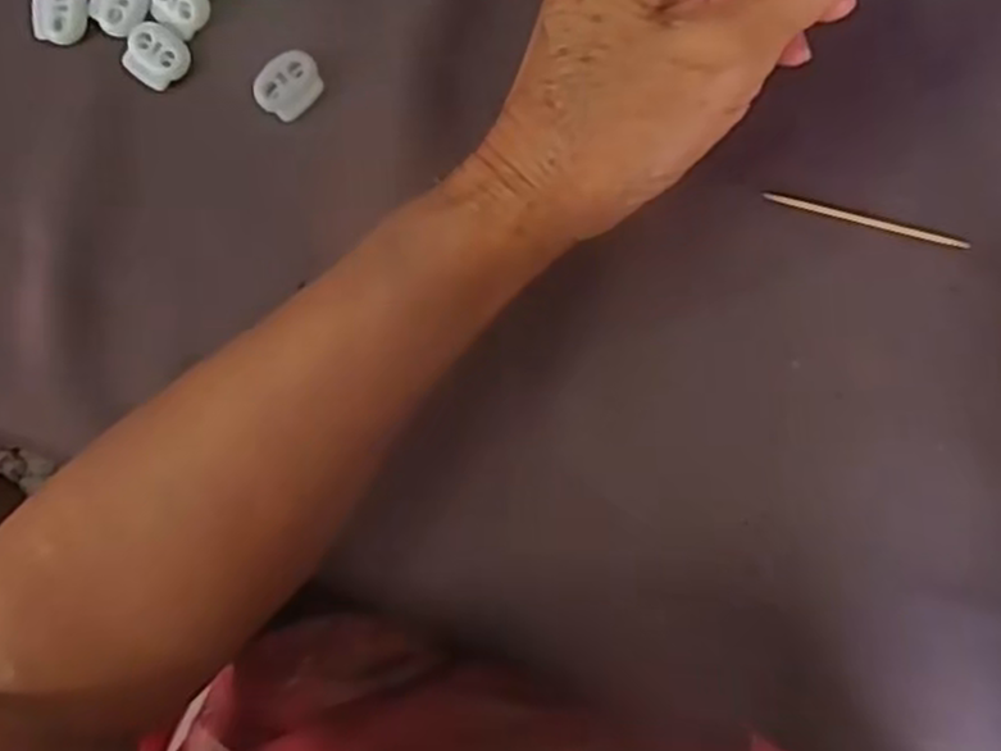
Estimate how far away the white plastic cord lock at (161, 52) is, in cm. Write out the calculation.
Edge pixels: (129, 34), (183, 78)
Real size ≈ 2.3 cm
Size in pixels = sqrt((183 - 129)^2 + (78 - 34)^2) = 70 px
Focal length ≈ 940 px
Depth = focal length * real size / size in pixels = 940 * 2.3 / 70 = 30.9 cm
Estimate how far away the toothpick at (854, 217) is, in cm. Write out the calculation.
Edge pixels: (761, 195), (970, 247)
Real size ≈ 6.7 cm
Size in pixels = sqrt((970 - 761)^2 + (247 - 195)^2) = 215 px
Depth = focal length * real size / size in pixels = 940 * 6.7 / 215 = 29.3 cm
